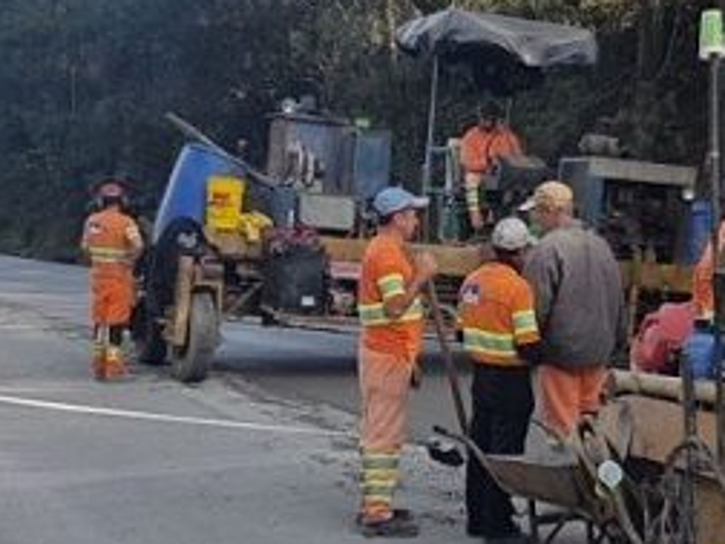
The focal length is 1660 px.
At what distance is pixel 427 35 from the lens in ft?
46.0

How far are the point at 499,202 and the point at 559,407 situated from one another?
6078mm

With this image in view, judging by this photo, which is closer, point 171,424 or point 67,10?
point 171,424

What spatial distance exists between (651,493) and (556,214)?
1.66 metres

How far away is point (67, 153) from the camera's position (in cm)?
4459

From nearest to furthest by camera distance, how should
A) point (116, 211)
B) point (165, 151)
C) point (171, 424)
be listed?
point (171, 424) < point (116, 211) < point (165, 151)

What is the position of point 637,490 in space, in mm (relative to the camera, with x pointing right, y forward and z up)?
(1101, 6728, -878)

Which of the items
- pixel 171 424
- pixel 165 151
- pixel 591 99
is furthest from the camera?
pixel 165 151

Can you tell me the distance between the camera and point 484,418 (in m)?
7.82

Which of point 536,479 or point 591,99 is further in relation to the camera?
point 591,99

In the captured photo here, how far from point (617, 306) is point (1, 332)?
39.0 ft

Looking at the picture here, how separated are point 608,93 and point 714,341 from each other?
19010mm

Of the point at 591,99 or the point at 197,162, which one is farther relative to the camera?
the point at 591,99

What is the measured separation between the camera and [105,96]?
40599 mm

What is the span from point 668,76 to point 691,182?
403 inches

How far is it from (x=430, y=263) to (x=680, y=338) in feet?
4.32

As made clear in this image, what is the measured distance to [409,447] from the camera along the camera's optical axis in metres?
10.6

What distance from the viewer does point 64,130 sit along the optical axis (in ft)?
147

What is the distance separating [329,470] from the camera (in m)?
9.54

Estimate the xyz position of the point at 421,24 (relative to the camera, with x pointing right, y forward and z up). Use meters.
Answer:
(0.50, 14.25, 2.12)

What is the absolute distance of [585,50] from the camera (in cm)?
1423

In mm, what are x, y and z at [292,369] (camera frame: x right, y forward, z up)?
(-646, 15124, -892)

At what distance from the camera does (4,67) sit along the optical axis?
46823 mm
